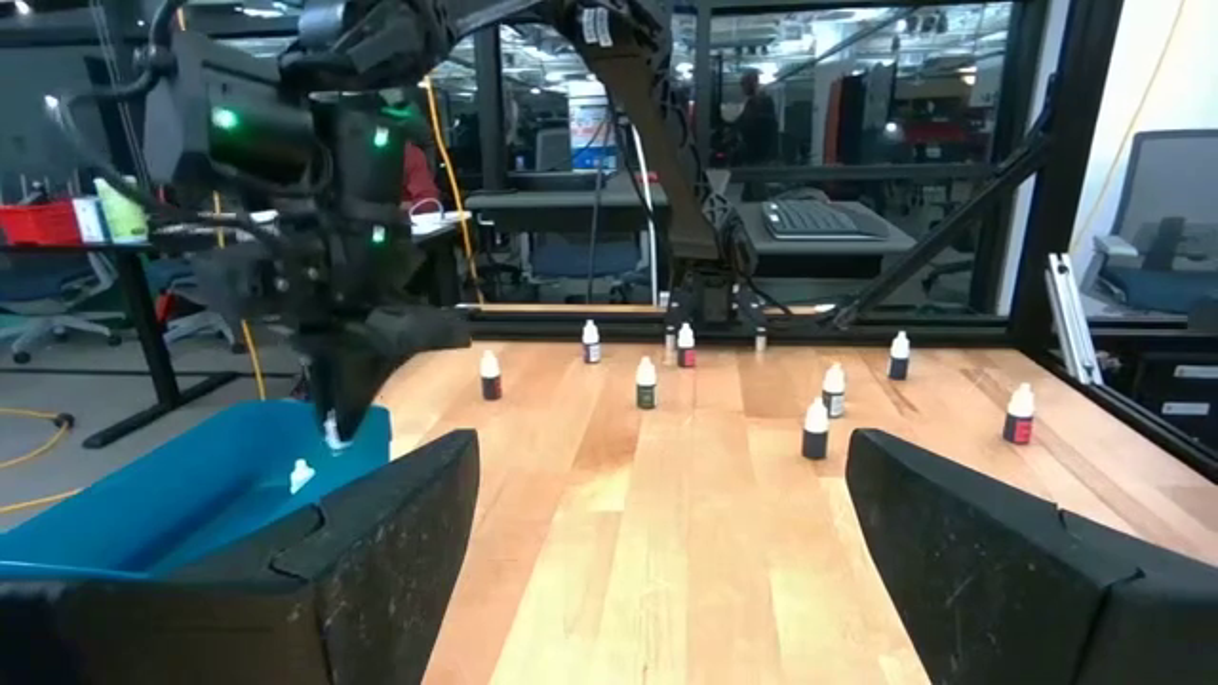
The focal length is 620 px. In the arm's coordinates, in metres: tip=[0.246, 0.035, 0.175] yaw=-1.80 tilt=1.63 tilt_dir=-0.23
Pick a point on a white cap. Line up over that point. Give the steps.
White cap: pixel (819, 415)
Spot straight below the gripper: below the picture
Error right in the picture ≈ 0.152 m
Error up in the picture ≈ 0.358 m
Picture right, in the arm's axes = (cos(yaw), sin(yaw)) = (cos(-1.80), sin(-1.80)) = (-0.227, -0.974)
Picture up, in the arm's axes = (-sin(yaw), cos(yaw)) = (0.974, -0.227)
Move = error right × picture right + error up × picture up = 0.152 × (-0.227, -0.974) + 0.358 × (0.974, -0.227) = (0.314, -0.229) m
New position = tip + move = (0.246, 0.035) + (0.314, -0.229) = (0.560, -0.194) m
Length of the move = √(0.314² + (-0.229)²) = 0.389 m
Lined up before moving (within 0.02 m)? 0.389 ≥ 0.02, so no
